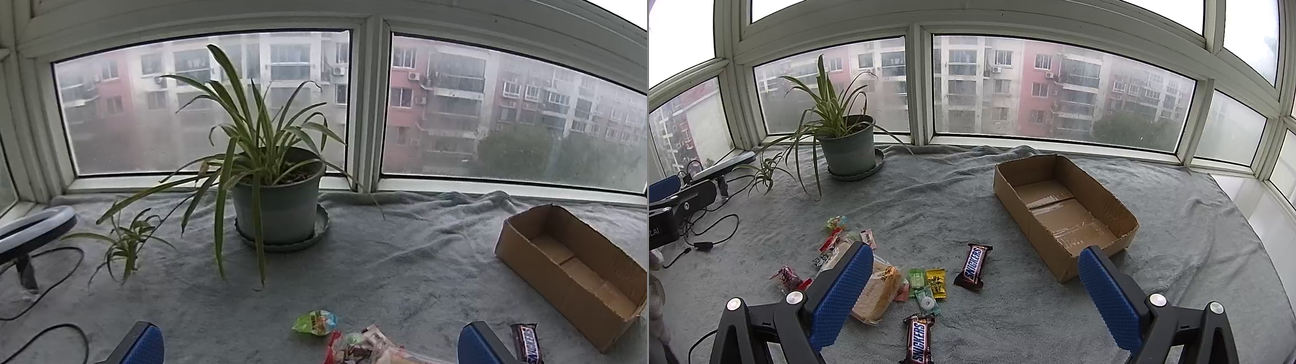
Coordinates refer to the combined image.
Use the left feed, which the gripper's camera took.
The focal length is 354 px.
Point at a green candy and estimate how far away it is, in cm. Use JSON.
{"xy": [314, 321], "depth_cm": 38.6}
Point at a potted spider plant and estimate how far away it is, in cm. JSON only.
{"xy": [275, 197], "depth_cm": 46.0}
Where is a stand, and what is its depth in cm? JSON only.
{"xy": [13, 236], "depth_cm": 37.2}
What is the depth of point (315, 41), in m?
0.551
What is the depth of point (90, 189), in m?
0.664
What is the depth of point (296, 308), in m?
0.424
